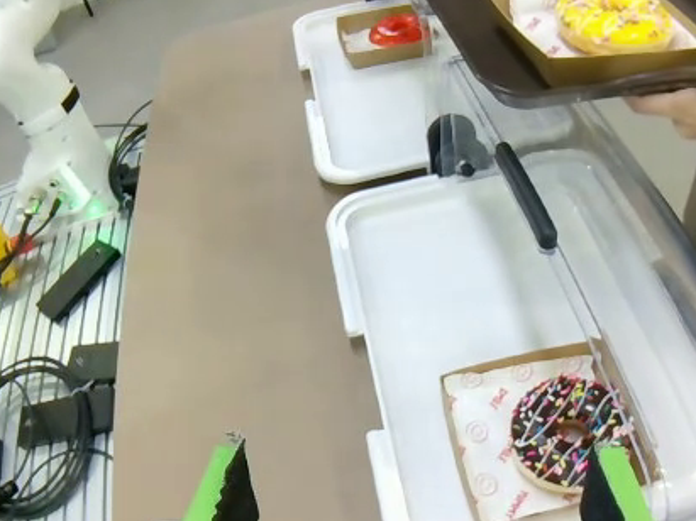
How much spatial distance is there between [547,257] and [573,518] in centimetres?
25.8

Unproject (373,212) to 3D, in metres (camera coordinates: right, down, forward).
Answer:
(0.026, -0.051, 0.647)

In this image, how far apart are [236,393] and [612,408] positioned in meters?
0.325

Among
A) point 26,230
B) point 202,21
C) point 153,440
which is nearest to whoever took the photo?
point 153,440

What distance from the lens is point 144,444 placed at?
0.529 meters

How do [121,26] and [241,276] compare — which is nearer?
[241,276]

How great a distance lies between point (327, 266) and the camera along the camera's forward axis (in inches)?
24.79

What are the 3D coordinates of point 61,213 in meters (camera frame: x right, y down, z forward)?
(-0.498, -0.088, 0.998)

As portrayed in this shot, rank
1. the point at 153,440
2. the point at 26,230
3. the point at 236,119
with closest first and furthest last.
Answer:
the point at 153,440 < the point at 236,119 < the point at 26,230

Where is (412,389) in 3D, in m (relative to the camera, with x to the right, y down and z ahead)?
(0.053, 0.108, 0.507)

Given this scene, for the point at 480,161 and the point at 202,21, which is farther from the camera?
the point at 202,21

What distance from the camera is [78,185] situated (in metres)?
0.986

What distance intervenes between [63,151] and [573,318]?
2.738ft

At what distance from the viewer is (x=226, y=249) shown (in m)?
0.676

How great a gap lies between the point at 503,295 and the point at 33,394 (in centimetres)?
63.7

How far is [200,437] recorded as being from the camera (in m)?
0.524

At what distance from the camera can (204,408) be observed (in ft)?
1.785

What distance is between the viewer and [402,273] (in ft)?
1.954

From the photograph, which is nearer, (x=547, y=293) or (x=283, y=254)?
(x=547, y=293)

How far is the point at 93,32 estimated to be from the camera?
3005 mm

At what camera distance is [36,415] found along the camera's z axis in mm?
737

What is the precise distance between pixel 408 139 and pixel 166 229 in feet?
1.013

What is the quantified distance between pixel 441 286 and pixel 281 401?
18.2 cm
